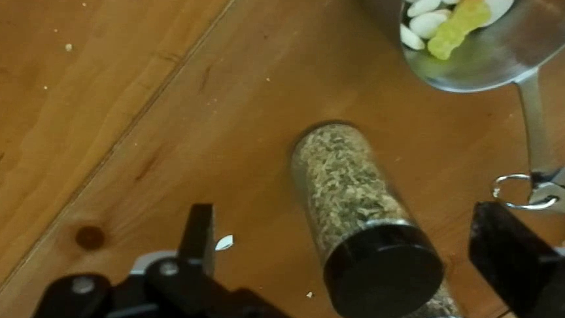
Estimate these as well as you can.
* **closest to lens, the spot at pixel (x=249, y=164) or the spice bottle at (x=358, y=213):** The spice bottle at (x=358, y=213).
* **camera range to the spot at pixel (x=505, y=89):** 25.1 cm.
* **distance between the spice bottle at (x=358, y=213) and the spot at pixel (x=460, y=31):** 9.2 cm.
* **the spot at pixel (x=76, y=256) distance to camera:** 26.7 cm.
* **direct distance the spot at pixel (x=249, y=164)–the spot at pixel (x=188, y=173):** 3.2 cm.
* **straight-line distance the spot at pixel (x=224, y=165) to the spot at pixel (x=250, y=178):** 1.7 cm.
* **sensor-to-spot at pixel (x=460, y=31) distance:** 21.1 cm.
